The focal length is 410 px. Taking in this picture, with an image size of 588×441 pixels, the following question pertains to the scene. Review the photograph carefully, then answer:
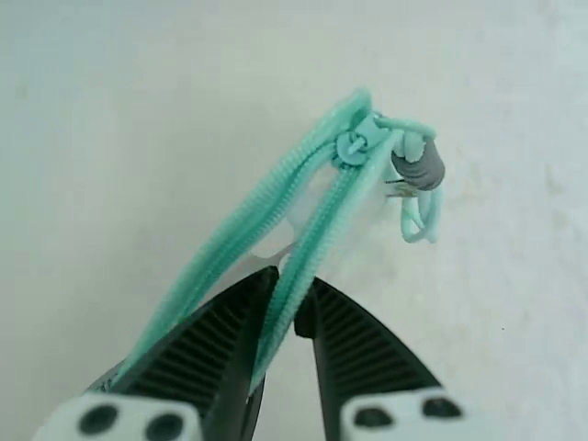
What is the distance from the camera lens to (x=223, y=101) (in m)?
0.343

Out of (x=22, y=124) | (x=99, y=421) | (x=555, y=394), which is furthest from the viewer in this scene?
(x=22, y=124)

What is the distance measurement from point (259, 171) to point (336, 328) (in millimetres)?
234

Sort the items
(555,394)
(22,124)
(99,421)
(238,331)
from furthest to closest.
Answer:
(22,124) → (555,394) → (238,331) → (99,421)

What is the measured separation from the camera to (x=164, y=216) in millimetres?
343

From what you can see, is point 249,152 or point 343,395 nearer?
point 343,395

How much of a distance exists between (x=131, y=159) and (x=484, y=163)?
282 mm

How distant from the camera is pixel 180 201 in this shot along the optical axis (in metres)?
0.341

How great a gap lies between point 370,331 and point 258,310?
3.6 cm

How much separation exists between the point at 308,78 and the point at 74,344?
293 millimetres

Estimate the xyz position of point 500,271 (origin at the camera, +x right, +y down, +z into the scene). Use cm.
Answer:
(13.4, 3.4, 28.3)

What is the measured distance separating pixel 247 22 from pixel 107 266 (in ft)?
0.773

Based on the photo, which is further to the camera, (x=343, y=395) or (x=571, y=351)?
(x=571, y=351)

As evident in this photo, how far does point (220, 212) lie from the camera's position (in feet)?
1.091

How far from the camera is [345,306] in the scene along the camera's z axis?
4.66 inches

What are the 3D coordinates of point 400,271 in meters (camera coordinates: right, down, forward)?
(0.070, 0.036, 0.298)

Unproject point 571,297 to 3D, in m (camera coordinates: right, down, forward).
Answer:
(0.176, 0.050, 0.271)

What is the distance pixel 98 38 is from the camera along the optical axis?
14.88 inches

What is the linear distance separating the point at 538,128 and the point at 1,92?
18.53 inches

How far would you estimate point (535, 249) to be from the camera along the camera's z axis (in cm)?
27.9

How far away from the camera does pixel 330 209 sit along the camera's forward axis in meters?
0.137

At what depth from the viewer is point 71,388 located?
34.5 centimetres
